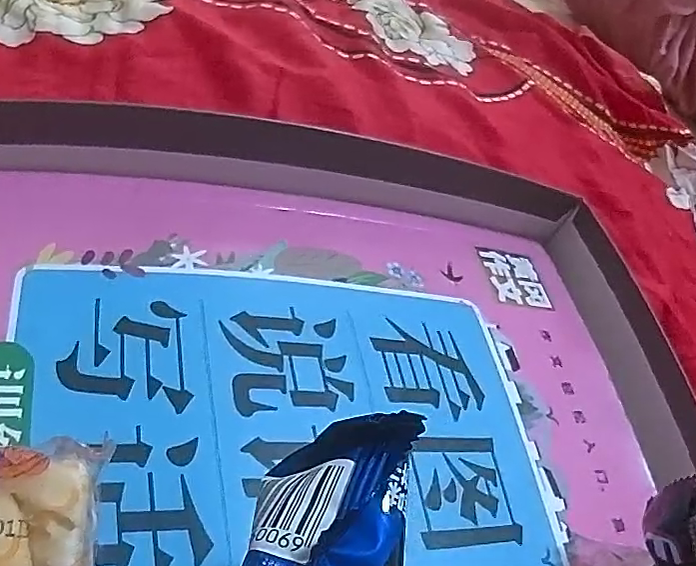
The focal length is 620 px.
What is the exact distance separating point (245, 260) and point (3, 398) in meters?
0.093

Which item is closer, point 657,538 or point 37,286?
point 657,538

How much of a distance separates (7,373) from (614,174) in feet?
1.187

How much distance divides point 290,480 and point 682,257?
35.4 centimetres

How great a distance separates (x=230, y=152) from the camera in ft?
0.743

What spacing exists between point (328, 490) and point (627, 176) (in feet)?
1.240

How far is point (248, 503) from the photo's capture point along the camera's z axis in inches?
5.87

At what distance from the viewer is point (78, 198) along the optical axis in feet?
0.660

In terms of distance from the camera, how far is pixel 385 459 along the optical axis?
0.097 meters

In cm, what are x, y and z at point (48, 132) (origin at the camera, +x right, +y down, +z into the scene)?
(-10.3, -5.9, 19.8)

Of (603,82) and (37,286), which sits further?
(603,82)

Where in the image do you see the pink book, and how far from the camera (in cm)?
(221,229), 21.6 cm

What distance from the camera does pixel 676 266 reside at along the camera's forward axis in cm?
35.2

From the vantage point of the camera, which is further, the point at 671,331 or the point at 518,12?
the point at 518,12

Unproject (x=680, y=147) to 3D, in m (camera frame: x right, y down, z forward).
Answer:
(0.262, -0.123, 0.438)

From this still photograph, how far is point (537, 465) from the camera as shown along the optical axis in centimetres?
19.8

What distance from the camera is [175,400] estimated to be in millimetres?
163

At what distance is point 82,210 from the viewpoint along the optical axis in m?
0.199
